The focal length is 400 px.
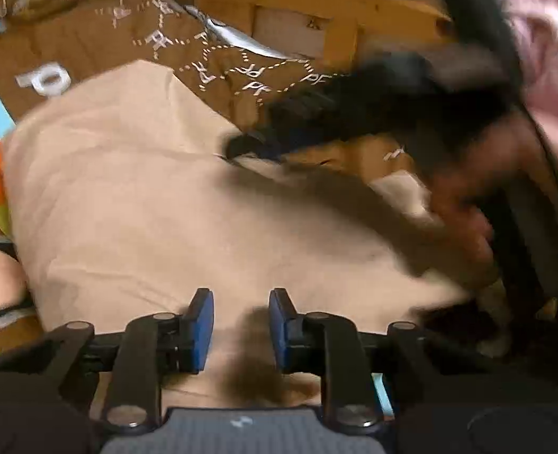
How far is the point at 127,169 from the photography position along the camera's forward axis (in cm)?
21.5

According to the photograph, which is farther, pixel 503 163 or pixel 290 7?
pixel 290 7

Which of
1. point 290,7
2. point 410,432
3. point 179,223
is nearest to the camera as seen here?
point 410,432

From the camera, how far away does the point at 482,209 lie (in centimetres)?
17.8

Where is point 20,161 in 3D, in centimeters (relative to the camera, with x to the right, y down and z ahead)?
(-18.5, -4.6, 23.5)

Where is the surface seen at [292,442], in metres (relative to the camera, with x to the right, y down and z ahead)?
(0.003, 0.034, 0.056)

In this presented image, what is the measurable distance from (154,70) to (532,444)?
378 mm

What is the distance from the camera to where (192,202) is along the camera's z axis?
19.7cm

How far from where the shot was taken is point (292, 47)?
597 mm

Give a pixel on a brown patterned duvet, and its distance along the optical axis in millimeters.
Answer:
[91, 52], 468 millimeters

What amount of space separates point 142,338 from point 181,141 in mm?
233

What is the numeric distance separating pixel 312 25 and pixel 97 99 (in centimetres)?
40.2

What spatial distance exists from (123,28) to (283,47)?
26.4 centimetres

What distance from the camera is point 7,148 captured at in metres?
0.26

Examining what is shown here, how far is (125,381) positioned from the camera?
0.07m

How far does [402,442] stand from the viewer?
5.3 centimetres

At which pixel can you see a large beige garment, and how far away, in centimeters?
[144, 200], 19.7 centimeters

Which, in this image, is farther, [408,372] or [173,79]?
[173,79]

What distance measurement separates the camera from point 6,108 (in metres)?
0.37
